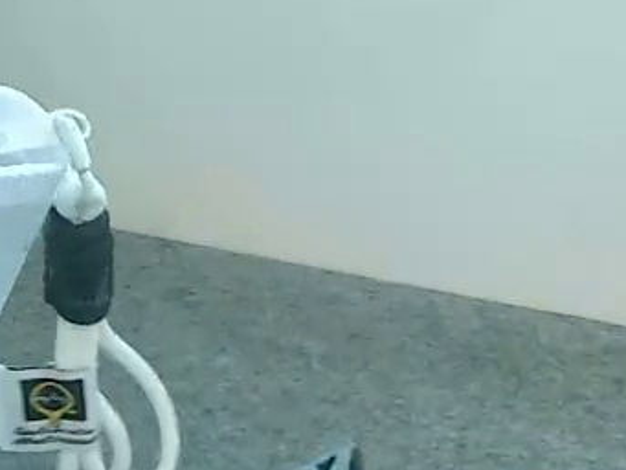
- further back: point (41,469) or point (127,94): point (127,94)
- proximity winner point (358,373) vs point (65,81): point (358,373)
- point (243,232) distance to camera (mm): 561
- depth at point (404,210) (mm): 525
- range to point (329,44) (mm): 496
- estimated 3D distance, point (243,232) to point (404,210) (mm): 110
